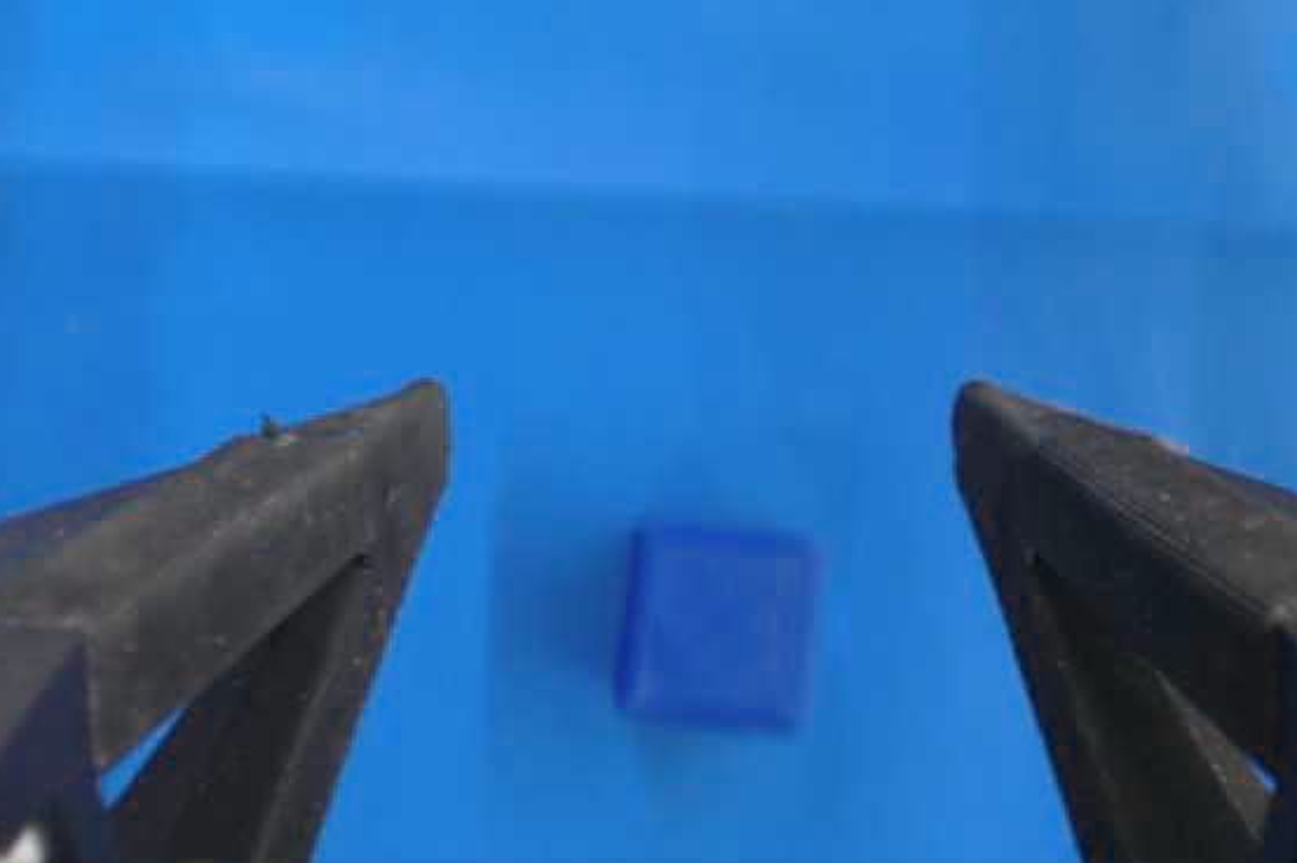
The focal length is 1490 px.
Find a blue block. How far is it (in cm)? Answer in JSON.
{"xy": [716, 622], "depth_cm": 30.9}
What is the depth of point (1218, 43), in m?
0.357
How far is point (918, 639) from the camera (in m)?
0.345
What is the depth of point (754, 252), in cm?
34.9
